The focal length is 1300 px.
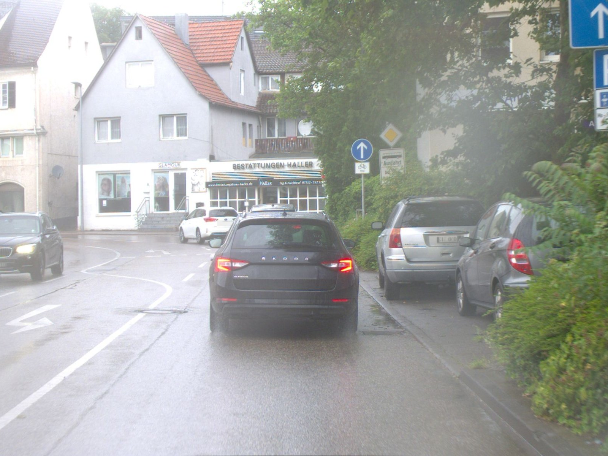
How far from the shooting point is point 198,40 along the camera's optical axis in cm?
7431

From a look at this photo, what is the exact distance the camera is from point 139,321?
17139 mm

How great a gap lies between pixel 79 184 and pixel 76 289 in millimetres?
52228

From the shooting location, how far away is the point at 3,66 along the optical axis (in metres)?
72.9

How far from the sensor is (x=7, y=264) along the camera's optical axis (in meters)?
28.5

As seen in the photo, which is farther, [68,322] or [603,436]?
[68,322]

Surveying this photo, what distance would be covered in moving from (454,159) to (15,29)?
175ft

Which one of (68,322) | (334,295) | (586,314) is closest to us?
(586,314)

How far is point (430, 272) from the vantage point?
20.7 m

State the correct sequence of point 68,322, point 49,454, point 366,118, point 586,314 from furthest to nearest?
point 366,118, point 68,322, point 586,314, point 49,454

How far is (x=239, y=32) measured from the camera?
74569 millimetres

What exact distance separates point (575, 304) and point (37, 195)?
65.6m

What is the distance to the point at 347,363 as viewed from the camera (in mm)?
12709

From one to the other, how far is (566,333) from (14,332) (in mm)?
8860

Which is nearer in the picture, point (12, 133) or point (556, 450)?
point (556, 450)

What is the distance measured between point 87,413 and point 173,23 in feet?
211

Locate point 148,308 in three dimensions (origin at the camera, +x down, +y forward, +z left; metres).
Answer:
(1.20, 19.43, 2.33)

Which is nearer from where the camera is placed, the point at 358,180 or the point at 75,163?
the point at 358,180

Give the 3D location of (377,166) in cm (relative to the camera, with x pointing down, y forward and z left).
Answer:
(-165, 3523, -198)

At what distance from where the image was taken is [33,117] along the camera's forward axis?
238 feet

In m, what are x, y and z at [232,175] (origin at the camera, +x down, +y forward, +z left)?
(-2.76, 68.92, 3.79)

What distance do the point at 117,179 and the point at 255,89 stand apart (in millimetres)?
10378

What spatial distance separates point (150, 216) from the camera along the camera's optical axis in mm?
70114
